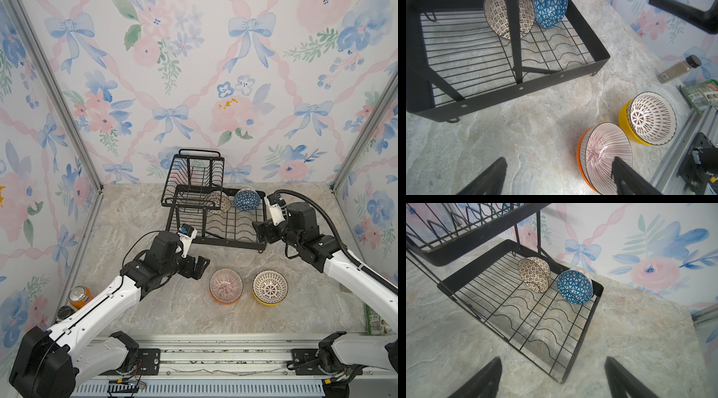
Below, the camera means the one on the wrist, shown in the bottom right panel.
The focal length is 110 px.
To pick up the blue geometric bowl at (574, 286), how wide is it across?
About 10.6 cm

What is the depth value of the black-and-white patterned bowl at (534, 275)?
About 39.5 cm

